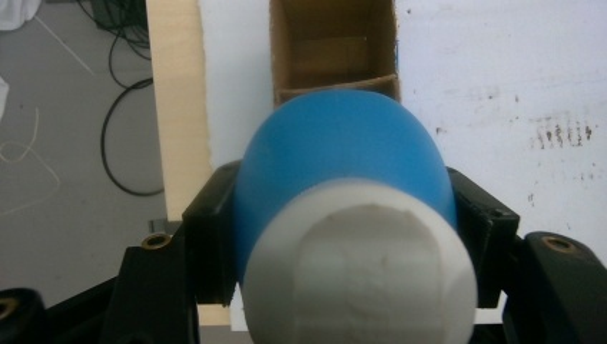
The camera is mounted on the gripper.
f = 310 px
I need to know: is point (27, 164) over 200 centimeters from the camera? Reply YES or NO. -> NO
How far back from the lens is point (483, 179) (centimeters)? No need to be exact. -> about 39 centimeters
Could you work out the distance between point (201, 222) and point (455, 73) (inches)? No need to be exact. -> about 16 inches
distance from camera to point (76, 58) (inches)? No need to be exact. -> about 45 inches
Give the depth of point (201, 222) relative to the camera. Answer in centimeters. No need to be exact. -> about 8 centimeters
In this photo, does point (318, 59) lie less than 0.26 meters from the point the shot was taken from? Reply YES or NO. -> NO
